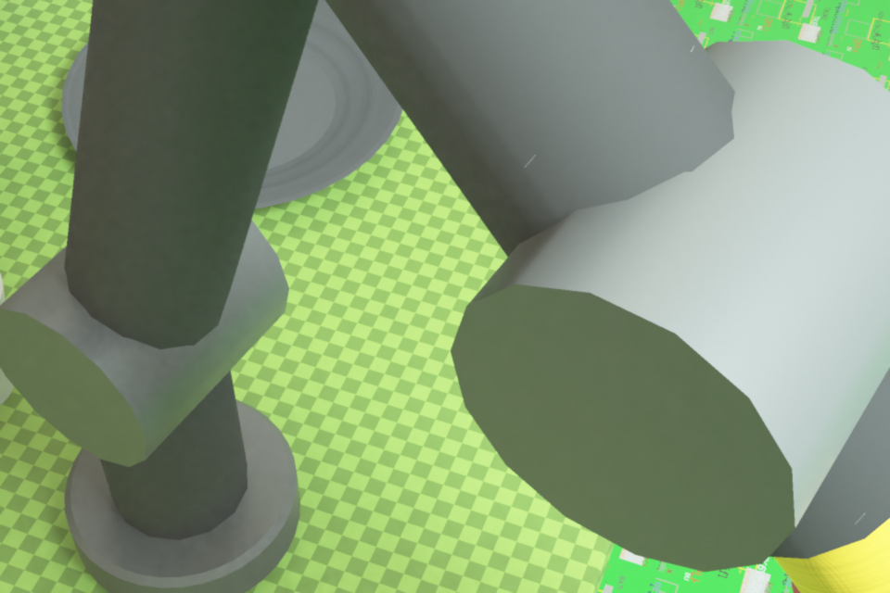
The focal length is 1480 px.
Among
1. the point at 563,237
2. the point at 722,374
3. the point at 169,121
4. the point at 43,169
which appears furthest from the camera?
the point at 43,169

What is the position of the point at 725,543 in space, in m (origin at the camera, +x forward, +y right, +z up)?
(0.377, 0.071, -0.063)

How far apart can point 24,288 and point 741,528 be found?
409mm

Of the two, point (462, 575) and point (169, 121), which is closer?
point (169, 121)

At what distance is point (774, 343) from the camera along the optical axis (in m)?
0.342

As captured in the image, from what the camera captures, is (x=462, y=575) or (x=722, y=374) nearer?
(x=722, y=374)

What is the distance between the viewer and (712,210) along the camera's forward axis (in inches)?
14.07

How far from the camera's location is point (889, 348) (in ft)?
1.255

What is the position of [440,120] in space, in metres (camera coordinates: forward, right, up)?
(0.385, -0.001, 0.046)

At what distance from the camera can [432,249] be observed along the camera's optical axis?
98.8 cm

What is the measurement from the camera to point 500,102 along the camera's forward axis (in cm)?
37.2

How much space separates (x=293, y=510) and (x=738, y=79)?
1.629 ft

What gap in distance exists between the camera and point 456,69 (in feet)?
1.226

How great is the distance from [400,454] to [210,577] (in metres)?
0.145

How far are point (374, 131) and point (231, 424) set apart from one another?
327mm

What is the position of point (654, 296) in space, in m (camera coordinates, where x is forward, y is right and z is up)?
(0.340, 0.048, 0.000)

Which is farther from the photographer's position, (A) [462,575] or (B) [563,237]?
(A) [462,575]

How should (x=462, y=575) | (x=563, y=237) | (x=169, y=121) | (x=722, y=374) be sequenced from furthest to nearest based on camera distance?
(x=462, y=575) > (x=169, y=121) > (x=563, y=237) > (x=722, y=374)

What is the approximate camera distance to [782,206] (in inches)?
14.19

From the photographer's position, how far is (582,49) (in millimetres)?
367

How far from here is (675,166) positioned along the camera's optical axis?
1.201 feet

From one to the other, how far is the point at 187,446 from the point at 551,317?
423mm

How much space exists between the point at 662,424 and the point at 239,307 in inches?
14.69
